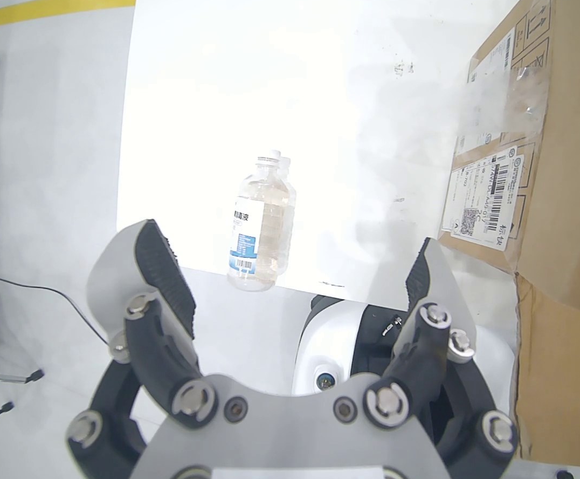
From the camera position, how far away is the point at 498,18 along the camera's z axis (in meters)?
0.278

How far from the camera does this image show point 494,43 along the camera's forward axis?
0.785 ft

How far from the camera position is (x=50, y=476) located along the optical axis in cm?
144.5

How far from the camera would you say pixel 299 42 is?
328 millimetres

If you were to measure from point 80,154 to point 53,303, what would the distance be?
0.752m

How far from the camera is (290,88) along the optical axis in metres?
0.340

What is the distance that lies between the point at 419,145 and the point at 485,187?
0.121 metres

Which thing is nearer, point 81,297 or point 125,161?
point 125,161

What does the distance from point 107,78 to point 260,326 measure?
47.82 inches

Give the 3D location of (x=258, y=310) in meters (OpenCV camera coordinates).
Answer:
(-0.123, 0.278, 1.026)

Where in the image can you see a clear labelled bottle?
(262, 222)

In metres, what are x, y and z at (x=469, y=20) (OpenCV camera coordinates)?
(0.225, -0.274, 0.285)

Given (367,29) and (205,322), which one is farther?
(205,322)

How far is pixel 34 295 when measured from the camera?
1268 millimetres

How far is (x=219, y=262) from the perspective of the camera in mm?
397

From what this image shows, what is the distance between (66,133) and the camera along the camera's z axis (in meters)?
1.097

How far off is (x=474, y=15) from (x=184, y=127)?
415 millimetres

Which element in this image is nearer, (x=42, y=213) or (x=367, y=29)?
(x=367, y=29)
